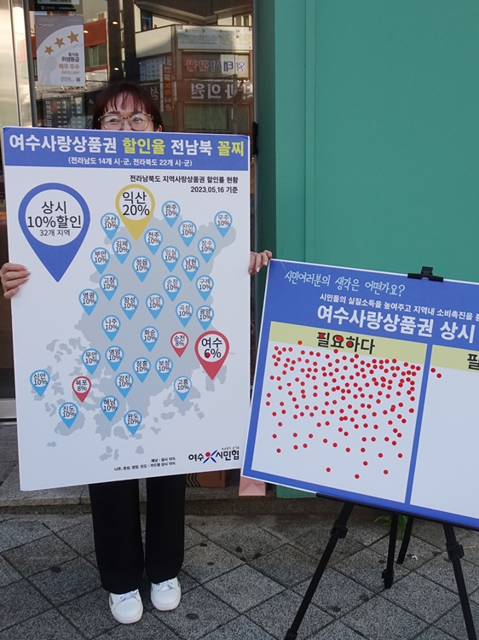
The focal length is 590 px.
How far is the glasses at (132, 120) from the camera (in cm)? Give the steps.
Edge pixels: (99, 121), (152, 121)
Physical span ≈ 14.3 cm
Span in the image = 152 - 99 = 53 px
Depth = focal length * physical span / span in the image = 590 * 14.3 / 53 = 159.2 cm
